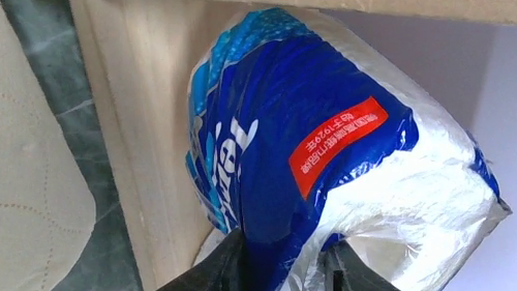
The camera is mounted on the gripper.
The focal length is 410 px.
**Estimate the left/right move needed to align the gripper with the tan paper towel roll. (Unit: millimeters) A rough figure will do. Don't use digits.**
left seventy-four millimetres

